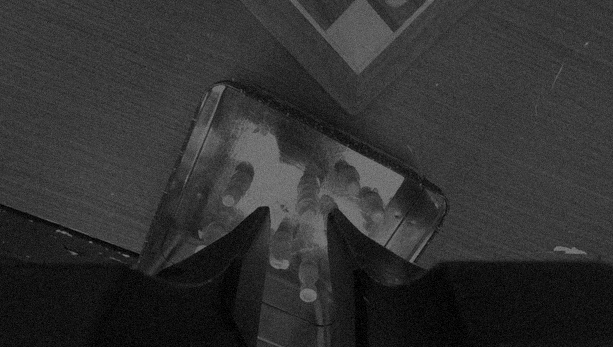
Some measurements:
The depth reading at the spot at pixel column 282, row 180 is 24.9 centimetres.
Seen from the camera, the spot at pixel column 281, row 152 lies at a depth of 24.2 centimetres.
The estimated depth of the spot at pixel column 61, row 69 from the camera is 23.0 centimetres.
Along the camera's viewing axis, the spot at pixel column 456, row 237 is 26.5 centimetres out.
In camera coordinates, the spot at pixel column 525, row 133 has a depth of 23.6 centimetres.
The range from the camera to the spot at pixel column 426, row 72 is 22.5 centimetres.
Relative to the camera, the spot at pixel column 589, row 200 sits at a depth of 25.1 centimetres.
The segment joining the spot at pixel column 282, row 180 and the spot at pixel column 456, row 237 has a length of 15.6 centimetres.
